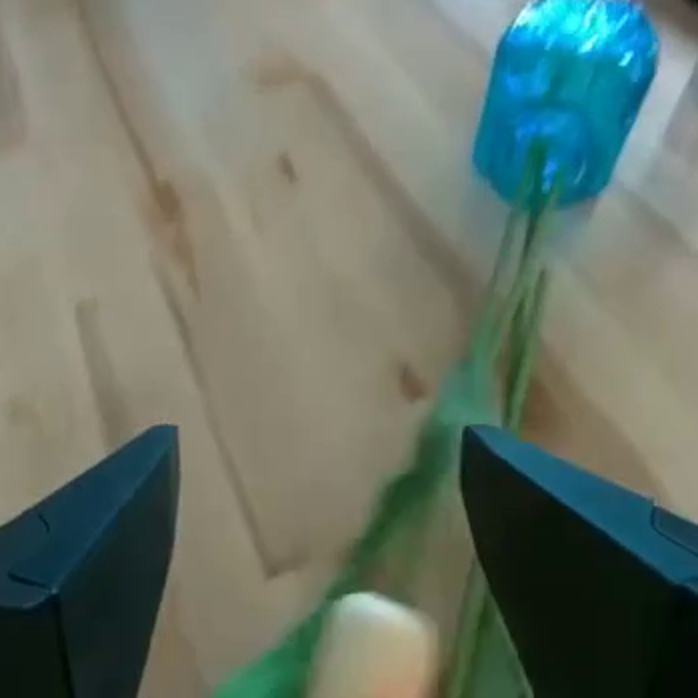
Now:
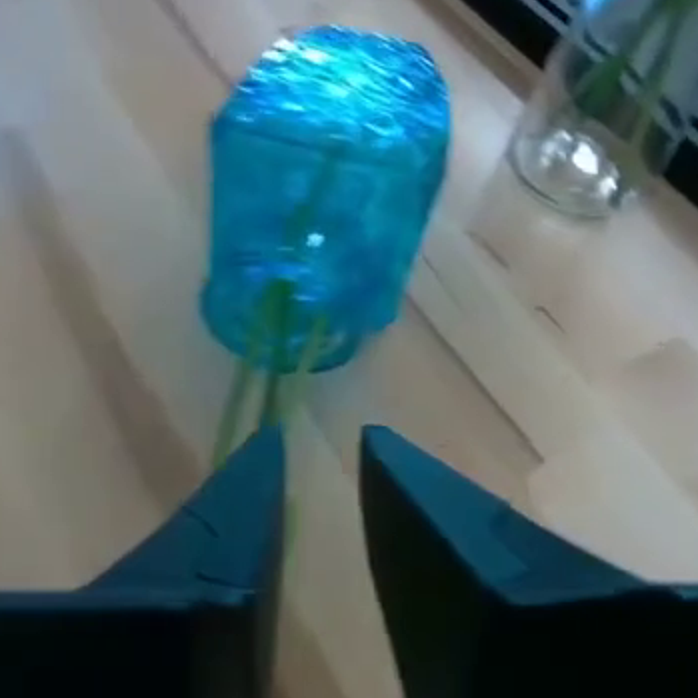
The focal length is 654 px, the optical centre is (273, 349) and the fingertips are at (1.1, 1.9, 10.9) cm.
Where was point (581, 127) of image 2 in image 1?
out of view
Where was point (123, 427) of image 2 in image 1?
[424, 252]
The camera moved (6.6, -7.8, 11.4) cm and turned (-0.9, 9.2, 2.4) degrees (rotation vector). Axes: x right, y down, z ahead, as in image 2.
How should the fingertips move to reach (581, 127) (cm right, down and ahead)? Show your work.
Match in image 1: out of view, so can't triangulate
Estimated depth ~ 23.8 cm
Right of the camera ~ 11.3 cm
Down from the camera ~ -8.2 cm
Offset = (right, down, depth) - fingertips = (11.3, -8.2, 23.8) - (1.1, 1.9, 10.9) = (10.2, -10.1, 12.9) cm
If I closed now, would that point be between the fingertips? no
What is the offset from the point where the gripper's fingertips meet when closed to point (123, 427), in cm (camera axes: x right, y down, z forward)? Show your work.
Match in image 1: (424, 252)
Lens distortion: small
With the camera's turn undone = (424, 252) rotated by (0.9, -9.2, -2.4) degrees = (312, 240)
Shift in x = 312 - 123 = 189 px
Pixels from centre = 312 - 273 = 39 px
Depth = (focal length * move right - pixels from centre * move ahead) / shift = (654 * 6.6 - 39 * 11.4) / 189 = (4316.4 - 444.6) / 189 = 3871.8 / 189 = 20.5 cm
Right of the camera = (x - centre x) * depth / focal length = (123 - 273) * 20.5 / 654 = -4.7 cm
Down from the camera = (y - centre y) * depth / focal length = (427 - 349) * 20.5 / 654 = 2.4 cm
Offset = (right, down, depth) - fingertips = (-4.7, 2.4, 20.5) - (1.1, 1.9, 10.9) = (-5.8, 0.5, 9.6) cm
If I closed now, would that point be between the fingertips? no
